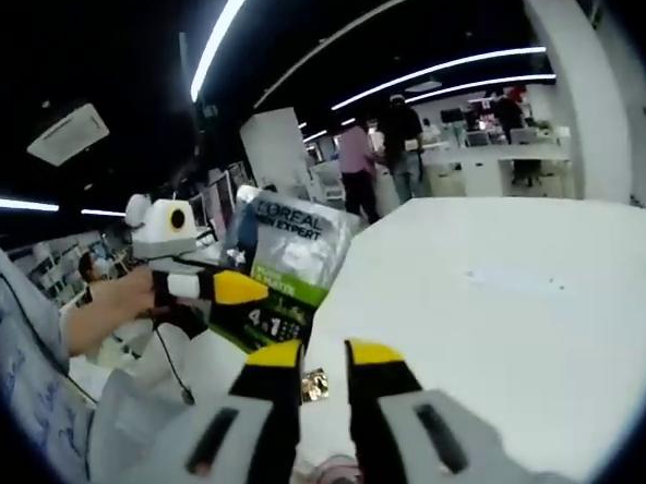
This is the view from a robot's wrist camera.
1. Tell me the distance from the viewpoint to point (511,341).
approx. 23.8 cm
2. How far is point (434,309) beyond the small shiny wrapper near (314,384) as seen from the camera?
approx. 6.8 cm
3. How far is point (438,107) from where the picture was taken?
approx. 420.5 cm
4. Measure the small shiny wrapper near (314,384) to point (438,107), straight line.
approx. 582.2 cm
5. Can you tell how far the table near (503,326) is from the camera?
approx. 27.1 cm
